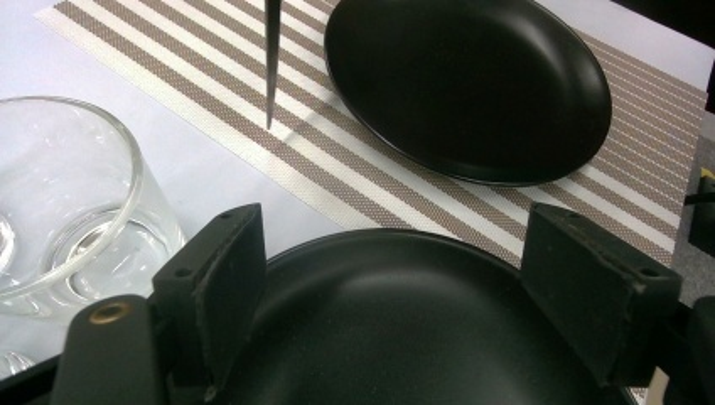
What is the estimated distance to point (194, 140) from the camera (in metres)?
0.23

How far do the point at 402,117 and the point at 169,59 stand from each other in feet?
0.55

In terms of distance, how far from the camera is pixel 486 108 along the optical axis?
10.50 inches

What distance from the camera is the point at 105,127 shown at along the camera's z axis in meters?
0.14

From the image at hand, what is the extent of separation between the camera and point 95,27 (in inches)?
10.18

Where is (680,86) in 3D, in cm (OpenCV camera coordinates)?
(28.9, -10.4, 32.6)

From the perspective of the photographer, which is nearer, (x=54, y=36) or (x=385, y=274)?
(x=385, y=274)

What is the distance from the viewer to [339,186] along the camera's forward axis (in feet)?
0.75

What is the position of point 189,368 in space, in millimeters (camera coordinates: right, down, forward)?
(-32, 32, 69)

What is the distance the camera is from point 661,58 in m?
0.34

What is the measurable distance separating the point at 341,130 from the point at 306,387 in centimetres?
15.8

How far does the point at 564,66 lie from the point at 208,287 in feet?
1.04

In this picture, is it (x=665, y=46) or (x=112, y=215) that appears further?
(x=665, y=46)

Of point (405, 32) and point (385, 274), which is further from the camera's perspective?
point (405, 32)

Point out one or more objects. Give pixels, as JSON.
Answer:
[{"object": "clear glass tumbler", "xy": [58, 194]}]

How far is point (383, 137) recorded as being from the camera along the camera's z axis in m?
0.21

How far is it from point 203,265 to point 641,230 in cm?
28.5

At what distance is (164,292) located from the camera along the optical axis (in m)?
0.07
